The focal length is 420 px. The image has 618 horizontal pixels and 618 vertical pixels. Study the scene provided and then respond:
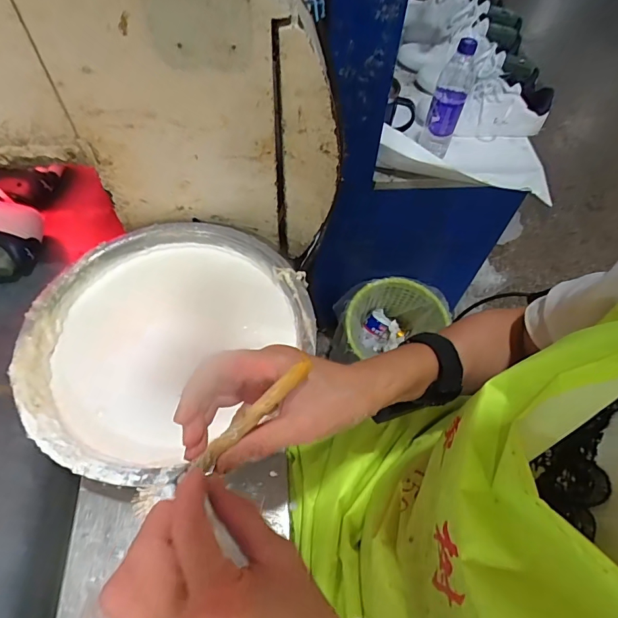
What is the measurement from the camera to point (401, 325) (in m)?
1.259

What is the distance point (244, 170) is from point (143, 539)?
0.433 meters

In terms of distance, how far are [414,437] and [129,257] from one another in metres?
0.435

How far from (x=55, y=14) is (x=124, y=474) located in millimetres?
425

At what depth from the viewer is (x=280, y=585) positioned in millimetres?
201

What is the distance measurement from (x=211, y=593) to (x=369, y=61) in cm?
69.1

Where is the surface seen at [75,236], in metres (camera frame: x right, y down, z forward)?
(-0.423, -0.131, 0.767)

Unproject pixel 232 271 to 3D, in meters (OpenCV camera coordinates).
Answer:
(-0.106, -0.053, 0.590)

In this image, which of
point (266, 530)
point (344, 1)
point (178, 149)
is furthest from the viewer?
point (344, 1)

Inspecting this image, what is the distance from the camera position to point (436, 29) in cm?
101.6

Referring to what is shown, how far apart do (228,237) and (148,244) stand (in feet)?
0.359

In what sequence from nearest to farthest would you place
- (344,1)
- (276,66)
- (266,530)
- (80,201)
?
(266,530)
(276,66)
(344,1)
(80,201)

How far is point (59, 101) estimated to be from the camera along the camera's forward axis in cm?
43.7

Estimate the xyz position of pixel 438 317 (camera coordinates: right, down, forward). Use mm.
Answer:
(352, 24, 1149)

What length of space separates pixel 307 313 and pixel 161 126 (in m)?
0.268

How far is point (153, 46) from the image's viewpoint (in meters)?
0.402

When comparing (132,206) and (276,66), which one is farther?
(132,206)

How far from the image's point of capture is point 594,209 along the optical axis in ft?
5.200

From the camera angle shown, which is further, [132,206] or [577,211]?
[577,211]

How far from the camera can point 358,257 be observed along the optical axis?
1.080 metres

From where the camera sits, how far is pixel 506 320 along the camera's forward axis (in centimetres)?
39.3

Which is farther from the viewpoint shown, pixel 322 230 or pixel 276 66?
pixel 322 230

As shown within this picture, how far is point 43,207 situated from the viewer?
738mm
